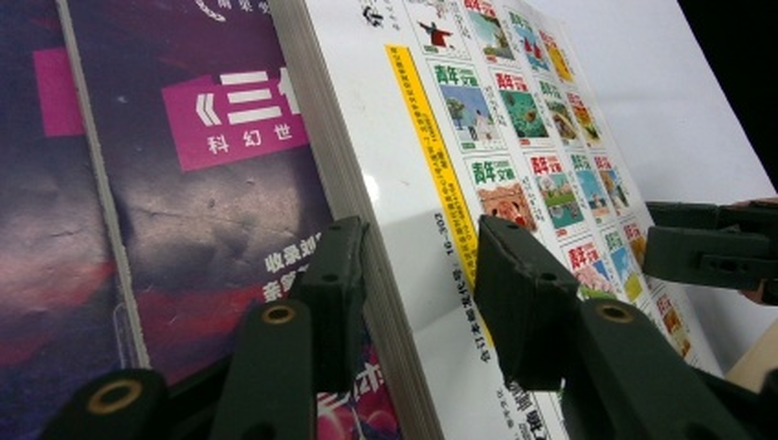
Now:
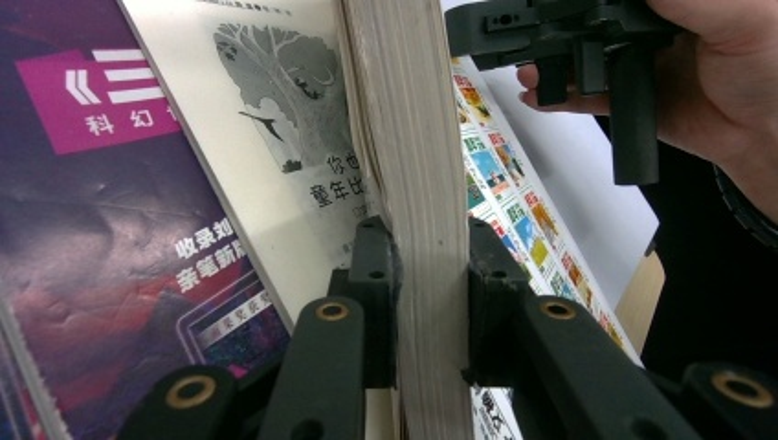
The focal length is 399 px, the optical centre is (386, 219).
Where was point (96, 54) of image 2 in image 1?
[223, 78]
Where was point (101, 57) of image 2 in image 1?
[227, 81]
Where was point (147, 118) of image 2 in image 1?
[257, 138]
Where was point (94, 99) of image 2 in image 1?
[216, 121]
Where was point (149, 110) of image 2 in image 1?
[259, 130]
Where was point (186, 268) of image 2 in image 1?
[271, 281]
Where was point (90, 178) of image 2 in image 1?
[204, 194]
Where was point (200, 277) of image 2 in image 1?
[283, 292]
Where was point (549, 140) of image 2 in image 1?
[680, 161]
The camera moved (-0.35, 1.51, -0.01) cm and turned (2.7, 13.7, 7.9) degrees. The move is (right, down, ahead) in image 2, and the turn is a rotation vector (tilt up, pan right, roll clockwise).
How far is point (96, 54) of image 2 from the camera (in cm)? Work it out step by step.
In image 1: (223, 78)
Lens distortion: small
Corrected for the turn = (223, 78) rotated by (-2.7, -13.7, -7.9) degrees = (81, 114)
Parallax in y = 114 − 54 = 60 px
Pixels from centre = 114 − 219 = -105 px
Depth = (focal length × move down − pixels from centre × move ahead) ÷ parallax = (399 × 1.51 − (-105) × (-0.01)) ÷ 60 = (602.49 − 1.05) ÷ 60 = 601.44 ÷ 60 = 10.0 cm
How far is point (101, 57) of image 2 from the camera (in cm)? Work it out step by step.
In image 1: (227, 81)
Lens distortion: small
Corrected for the turn = (227, 81) rotated by (-2.7, -13.7, -7.9) degrees = (86, 117)
Parallax in y = 117 − 57 = 60 px
Pixels from centre = 117 − 219 = -102 px
Depth = (focal length × move down − pixels from centre × move ahead) ÷ parallax = (399 × 1.51 − (-102) × (-0.01)) ÷ 60 = (602.49 − 1.02) ÷ 60 = 601.47 ÷ 60 = 10.0 cm
